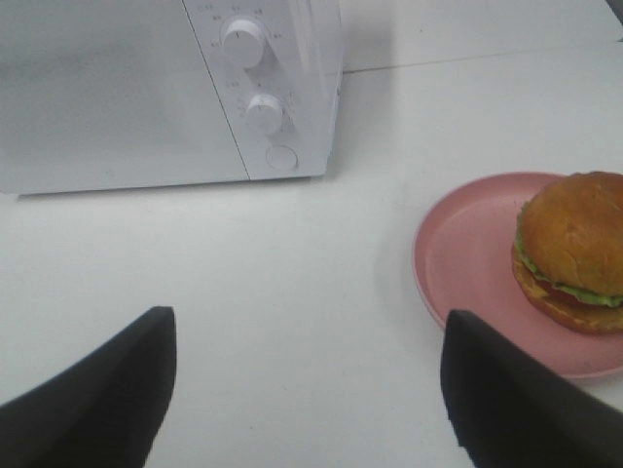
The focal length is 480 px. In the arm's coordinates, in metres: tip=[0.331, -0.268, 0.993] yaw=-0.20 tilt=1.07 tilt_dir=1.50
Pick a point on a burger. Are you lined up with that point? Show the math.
Burger: at (574, 249)
Going straight down, the gripper lands: below the picture
Error right in the picture ≈ 0.149 m
Error up in the picture ≈ 0.147 m
Picture right, in the arm's axes = (cos(yaw), sin(yaw)) = (cos(-0.20), sin(-0.20)) = (0.980, -0.199)
Picture up, in the arm's axes = (-sin(yaw), cos(yaw)) = (0.199, 0.980)
Move = error right × picture right + error up × picture up = 0.149 × (0.980, -0.199) + 0.147 × (0.199, 0.980) = (0.175, 0.114) m
Target = tip + move = (0.331, -0.268) + (0.175, 0.114) = (0.506, -0.154) m
Length of the move = √(0.175² + 0.114²) = 0.209 m
Lined up (within 0.02 m)? 0.209 ≥ 0.02, so no
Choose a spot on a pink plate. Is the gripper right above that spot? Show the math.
Pink plate: at (466, 245)
Going straight down, the gripper lands: below the picture
Error right in the picture ≈ 0.092 m
Error up in the picture ≈ 0.215 m
Picture right, in the arm's axes = (cos(yaw), sin(yaw)) = (cos(-0.20), sin(-0.20)) = (0.980, -0.199)
Picture up, in the arm's axes = (-sin(yaw), cos(yaw)) = (0.199, 0.980)
Move = error right × picture right + error up × picture up = 0.092 × (0.980, -0.199) + 0.215 × (0.199, 0.980) = (0.133, 0.192) m
Target = tip + move = (0.331, -0.268) + (0.133, 0.192) = (0.464, -0.076) m
Length of the move = √(0.133² + 0.192²) = 0.234 m
Lined up (within 0.02 m)? 0.234 ≥ 0.02, so no
